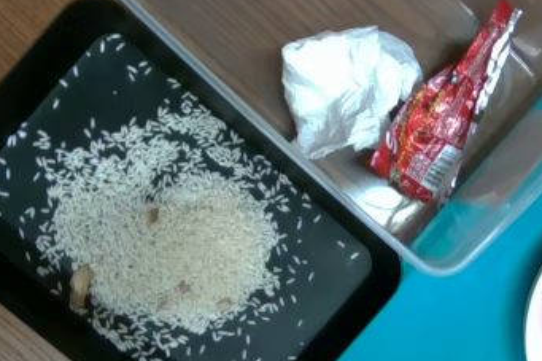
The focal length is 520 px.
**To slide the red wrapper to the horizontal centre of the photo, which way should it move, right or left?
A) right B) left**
B)

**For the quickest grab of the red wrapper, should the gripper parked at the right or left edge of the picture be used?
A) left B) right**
B)

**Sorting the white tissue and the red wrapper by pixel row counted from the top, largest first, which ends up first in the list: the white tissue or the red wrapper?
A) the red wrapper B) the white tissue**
A)

